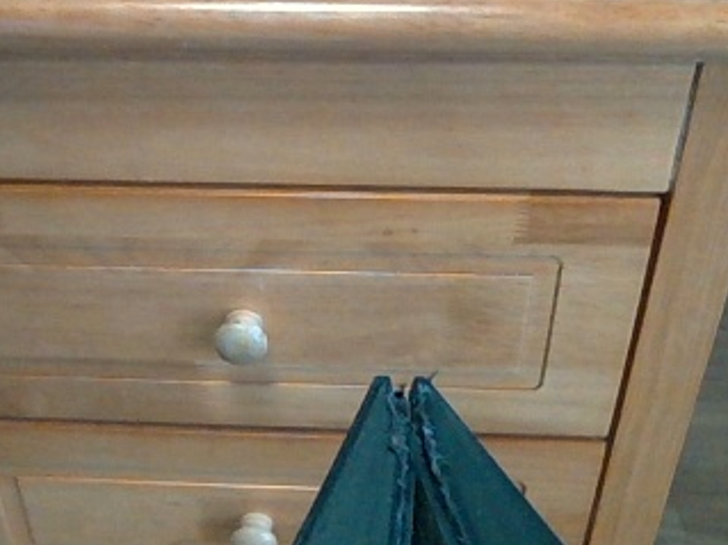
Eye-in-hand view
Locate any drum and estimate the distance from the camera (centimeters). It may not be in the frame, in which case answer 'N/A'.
N/A
Where along the depth axis is pixel (300,194), counting from the camera, in centimeters?
40.8 cm
Depth of pixel (649,249) from the viewer, in centimeters?
42.4 cm
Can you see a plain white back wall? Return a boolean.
false
